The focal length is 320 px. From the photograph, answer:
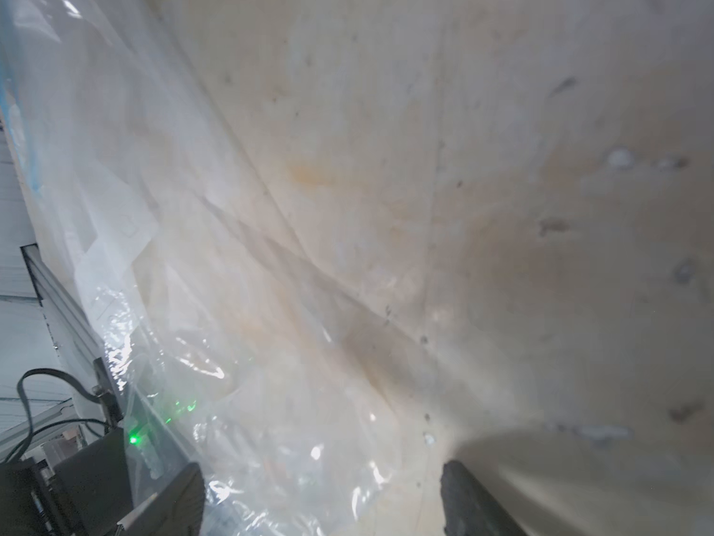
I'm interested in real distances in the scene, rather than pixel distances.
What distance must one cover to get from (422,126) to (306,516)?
0.518ft

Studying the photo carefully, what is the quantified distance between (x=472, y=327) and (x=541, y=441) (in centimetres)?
2.9

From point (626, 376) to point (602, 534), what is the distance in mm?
39

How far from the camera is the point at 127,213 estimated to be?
0.518 ft

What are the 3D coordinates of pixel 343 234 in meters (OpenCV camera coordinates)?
(-0.004, -0.008, 0.093)

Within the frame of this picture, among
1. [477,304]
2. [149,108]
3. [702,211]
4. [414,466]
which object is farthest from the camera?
[149,108]

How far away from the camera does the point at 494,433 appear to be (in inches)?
3.30

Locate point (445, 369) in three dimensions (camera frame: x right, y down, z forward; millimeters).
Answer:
(23, 26, 87)

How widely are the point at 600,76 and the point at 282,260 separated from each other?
0.09m

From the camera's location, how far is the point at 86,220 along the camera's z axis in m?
0.19

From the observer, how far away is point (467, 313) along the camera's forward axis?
0.261 ft

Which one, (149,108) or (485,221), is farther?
(149,108)

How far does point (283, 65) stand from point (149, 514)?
10.9 centimetres

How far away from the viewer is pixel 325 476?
126 mm

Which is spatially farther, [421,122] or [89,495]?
[89,495]

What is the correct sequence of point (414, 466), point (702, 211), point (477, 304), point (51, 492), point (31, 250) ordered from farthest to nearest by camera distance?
point (31, 250)
point (51, 492)
point (414, 466)
point (477, 304)
point (702, 211)

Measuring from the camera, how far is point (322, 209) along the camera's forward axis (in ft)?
0.31

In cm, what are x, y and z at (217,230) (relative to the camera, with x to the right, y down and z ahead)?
(-5.5, -1.3, 12.1)

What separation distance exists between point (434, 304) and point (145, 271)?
156 mm

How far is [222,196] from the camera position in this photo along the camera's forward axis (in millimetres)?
115

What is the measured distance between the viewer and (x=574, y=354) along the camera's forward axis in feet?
0.23

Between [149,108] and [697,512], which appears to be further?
[149,108]

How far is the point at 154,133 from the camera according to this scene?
12.7cm
